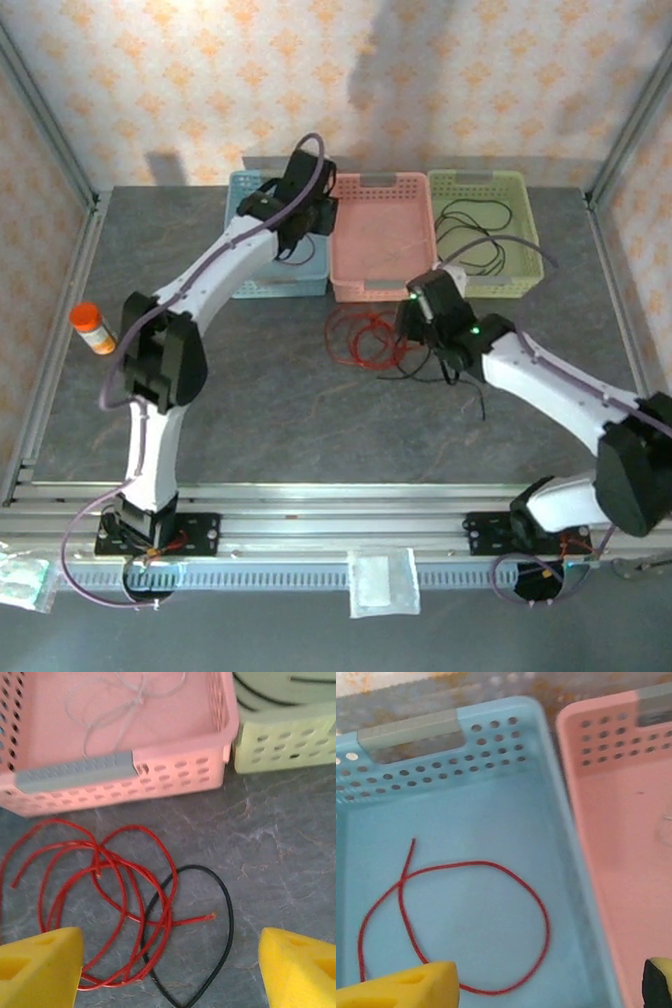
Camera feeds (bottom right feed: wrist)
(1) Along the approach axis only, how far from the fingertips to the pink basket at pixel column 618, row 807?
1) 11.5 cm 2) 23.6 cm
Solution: 2
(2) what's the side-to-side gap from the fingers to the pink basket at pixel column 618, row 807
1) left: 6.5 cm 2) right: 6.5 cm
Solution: 2
